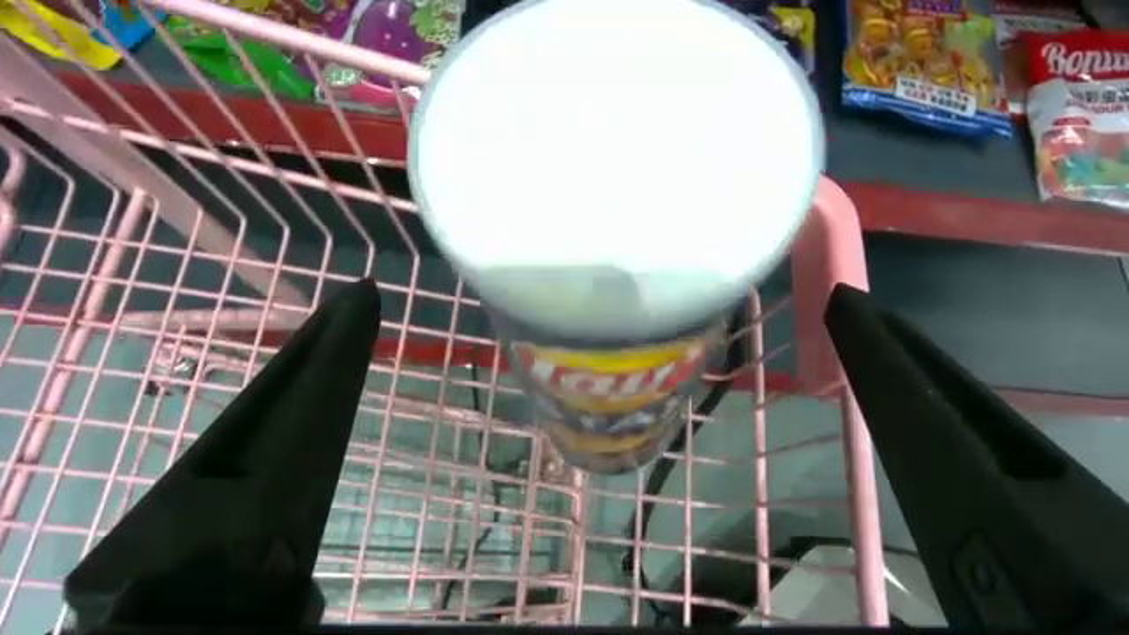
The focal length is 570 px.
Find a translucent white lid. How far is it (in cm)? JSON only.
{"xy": [618, 149], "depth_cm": 10.5}
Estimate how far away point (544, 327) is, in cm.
10.2
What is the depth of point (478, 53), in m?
0.11
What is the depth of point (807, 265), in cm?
22.2
